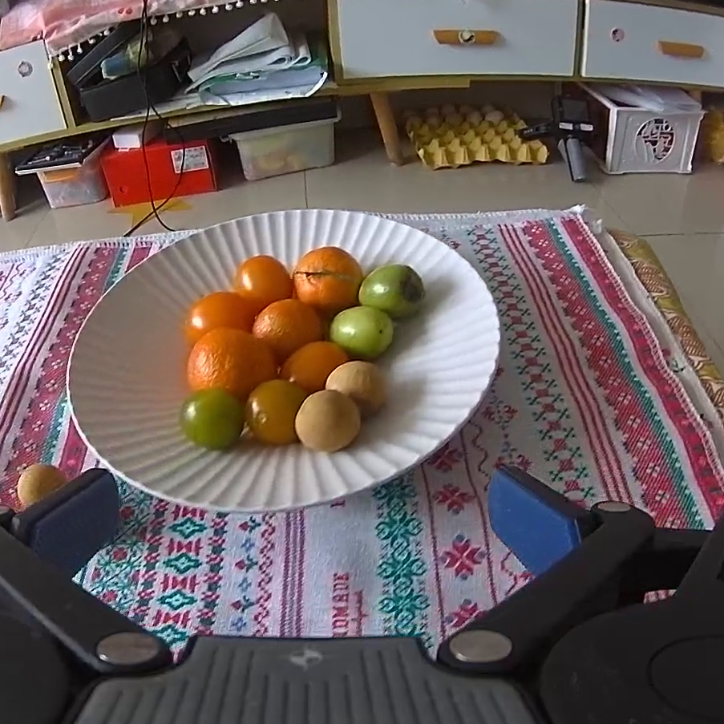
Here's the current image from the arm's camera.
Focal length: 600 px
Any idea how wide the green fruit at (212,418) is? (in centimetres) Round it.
3
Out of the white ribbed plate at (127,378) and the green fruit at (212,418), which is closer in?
green fruit
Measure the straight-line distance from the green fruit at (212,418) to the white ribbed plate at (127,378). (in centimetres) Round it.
7
